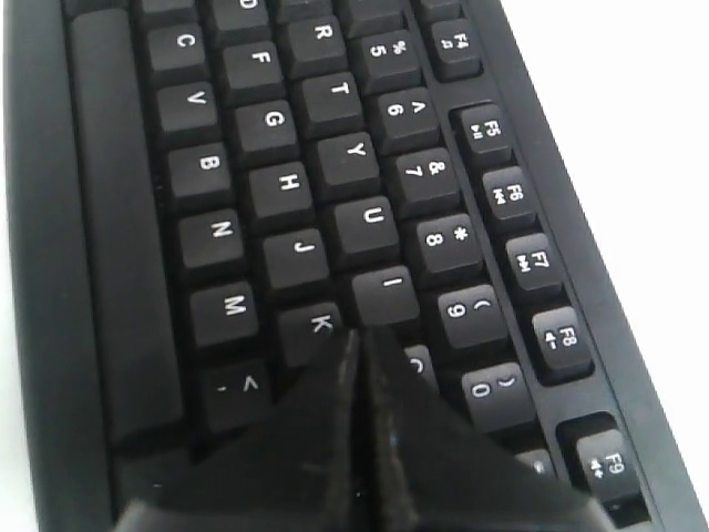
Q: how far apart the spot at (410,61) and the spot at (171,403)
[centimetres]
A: 10.7 cm
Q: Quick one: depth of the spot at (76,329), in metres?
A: 0.129 m
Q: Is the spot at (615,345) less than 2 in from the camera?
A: no
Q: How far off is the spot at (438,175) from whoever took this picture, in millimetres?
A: 142 mm
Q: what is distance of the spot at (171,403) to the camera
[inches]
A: 4.8 in
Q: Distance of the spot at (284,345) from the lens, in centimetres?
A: 12.6 cm
